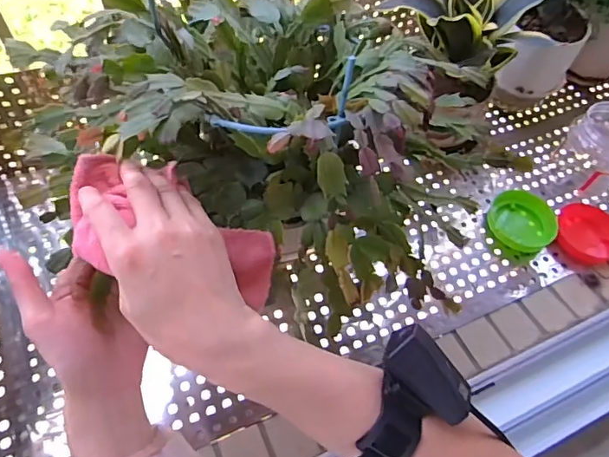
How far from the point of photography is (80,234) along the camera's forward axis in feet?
1.161

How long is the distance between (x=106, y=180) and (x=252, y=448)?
0.316 meters

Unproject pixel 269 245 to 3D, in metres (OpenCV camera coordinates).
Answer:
(-0.029, 0.013, 0.415)

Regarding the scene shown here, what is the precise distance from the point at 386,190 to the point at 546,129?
19.51 inches

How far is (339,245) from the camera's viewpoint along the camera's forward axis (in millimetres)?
369

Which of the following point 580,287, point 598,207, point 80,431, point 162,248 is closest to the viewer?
point 162,248

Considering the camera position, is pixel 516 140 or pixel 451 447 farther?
pixel 516 140

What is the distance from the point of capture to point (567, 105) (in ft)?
2.721

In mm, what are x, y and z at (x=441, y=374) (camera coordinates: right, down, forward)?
(96, 101, 351)

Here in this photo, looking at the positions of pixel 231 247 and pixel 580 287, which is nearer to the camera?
pixel 231 247

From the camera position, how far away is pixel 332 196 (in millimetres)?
354

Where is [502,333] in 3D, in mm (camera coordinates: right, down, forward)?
(245, 128, 613)

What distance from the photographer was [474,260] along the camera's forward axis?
0.665 m

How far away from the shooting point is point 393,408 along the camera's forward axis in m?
0.352

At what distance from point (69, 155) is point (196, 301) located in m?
0.157

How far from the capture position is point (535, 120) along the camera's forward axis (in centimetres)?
80.8

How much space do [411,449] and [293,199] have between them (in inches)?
8.44

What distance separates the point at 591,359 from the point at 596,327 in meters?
0.037

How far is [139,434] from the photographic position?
38.4 centimetres

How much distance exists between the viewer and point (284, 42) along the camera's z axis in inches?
17.73

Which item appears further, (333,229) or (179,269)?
(333,229)

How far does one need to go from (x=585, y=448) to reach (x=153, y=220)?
53.2 cm

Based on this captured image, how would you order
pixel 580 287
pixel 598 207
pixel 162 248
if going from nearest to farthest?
pixel 162 248 → pixel 580 287 → pixel 598 207
